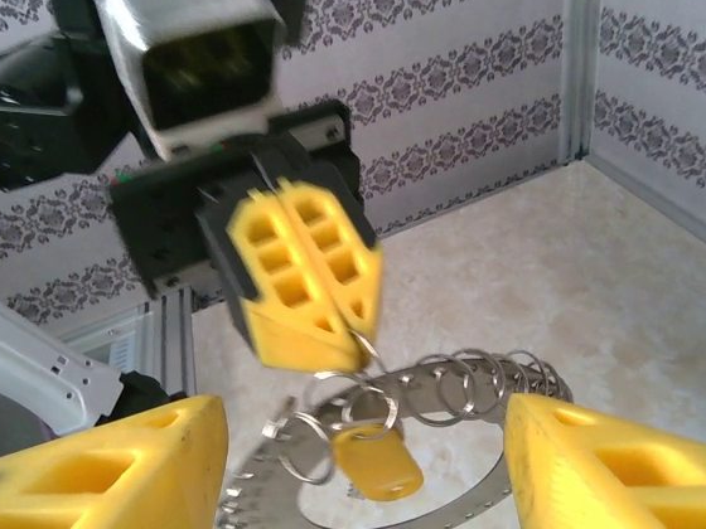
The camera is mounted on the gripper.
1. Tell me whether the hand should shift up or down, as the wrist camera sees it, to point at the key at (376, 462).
down
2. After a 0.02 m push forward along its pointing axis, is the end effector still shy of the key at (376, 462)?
yes
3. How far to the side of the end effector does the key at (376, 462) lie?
right 0.004 m
